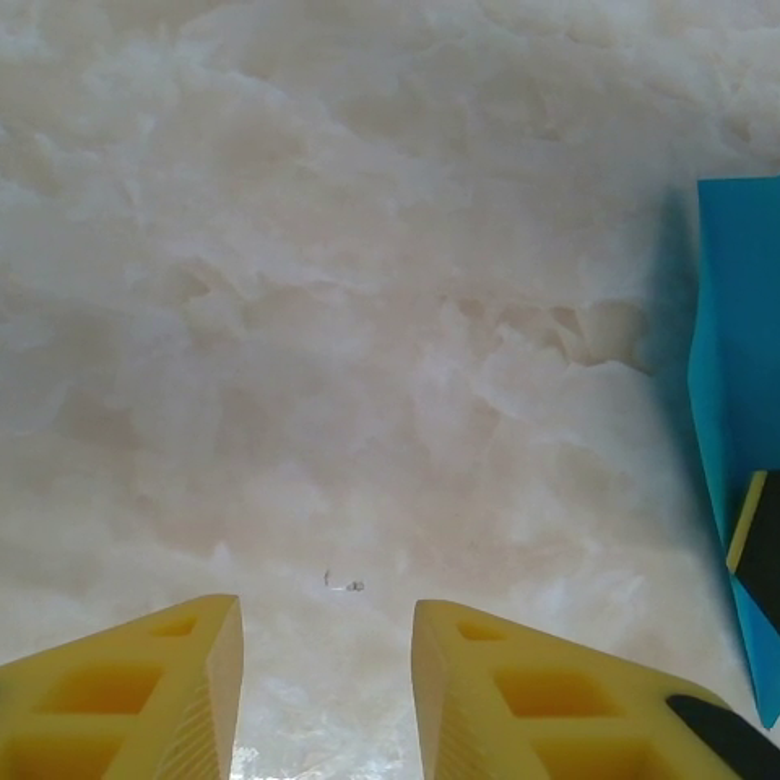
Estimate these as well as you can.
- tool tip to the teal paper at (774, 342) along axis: 0.15 meters
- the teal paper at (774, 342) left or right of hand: right
